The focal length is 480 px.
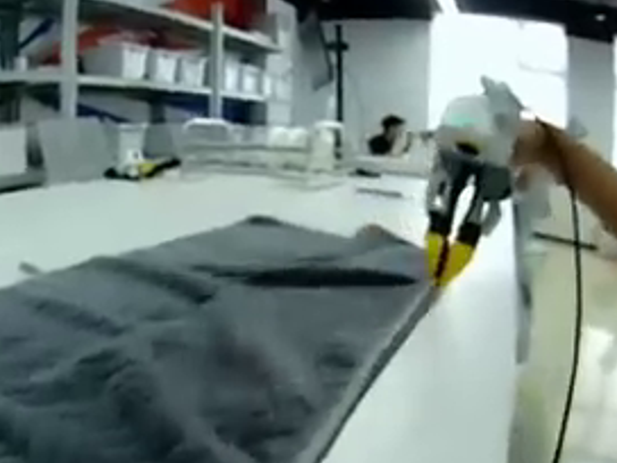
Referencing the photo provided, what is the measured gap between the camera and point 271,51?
504.8 centimetres

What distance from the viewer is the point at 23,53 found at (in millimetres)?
2691

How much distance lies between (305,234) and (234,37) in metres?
4.016

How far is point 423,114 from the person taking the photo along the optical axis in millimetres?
5998

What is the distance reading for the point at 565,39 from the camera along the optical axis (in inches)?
203.03

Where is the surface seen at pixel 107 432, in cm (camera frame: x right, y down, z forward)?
(-8.9, 8.9, 18.9)

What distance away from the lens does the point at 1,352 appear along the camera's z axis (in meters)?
0.252

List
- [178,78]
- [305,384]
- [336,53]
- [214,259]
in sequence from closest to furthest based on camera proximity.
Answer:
[305,384] → [214,259] → [336,53] → [178,78]

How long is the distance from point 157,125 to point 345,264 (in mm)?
3154

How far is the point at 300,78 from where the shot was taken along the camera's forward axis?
19.640 ft

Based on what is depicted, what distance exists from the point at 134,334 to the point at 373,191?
1046mm

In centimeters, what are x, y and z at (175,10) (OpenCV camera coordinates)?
(-117.6, -219.6, 422.3)

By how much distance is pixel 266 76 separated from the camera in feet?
15.316

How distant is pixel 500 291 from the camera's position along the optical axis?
0.485m

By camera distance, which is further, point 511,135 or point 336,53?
point 336,53

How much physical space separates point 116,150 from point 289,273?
9.441ft

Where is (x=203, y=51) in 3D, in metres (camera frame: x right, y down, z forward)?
(-0.937, -1.758, 4.334)

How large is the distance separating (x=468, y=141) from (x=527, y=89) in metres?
5.953

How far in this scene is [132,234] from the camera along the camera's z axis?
0.629 meters

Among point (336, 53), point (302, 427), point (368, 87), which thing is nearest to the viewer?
point (302, 427)

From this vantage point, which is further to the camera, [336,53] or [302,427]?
[336,53]

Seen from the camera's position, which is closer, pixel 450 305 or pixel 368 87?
pixel 450 305

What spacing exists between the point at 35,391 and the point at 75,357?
1.72 inches
